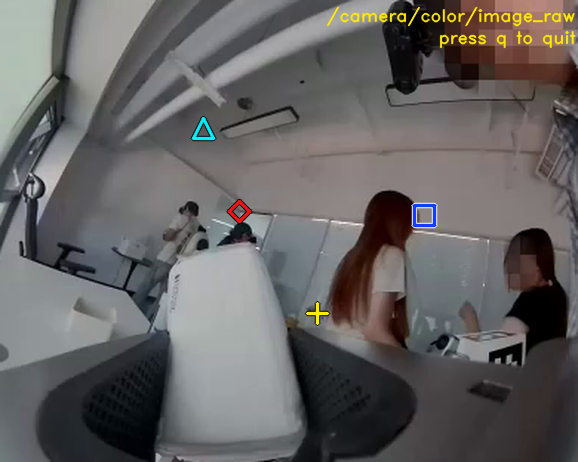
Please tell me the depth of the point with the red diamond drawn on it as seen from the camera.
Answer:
4.84 metres
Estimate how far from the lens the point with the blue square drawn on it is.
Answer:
2.94 metres
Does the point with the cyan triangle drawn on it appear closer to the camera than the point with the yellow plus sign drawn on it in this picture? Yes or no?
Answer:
no
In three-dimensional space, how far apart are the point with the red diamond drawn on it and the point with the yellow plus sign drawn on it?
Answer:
2.81 metres
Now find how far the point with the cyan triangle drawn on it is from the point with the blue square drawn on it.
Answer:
3.98 metres
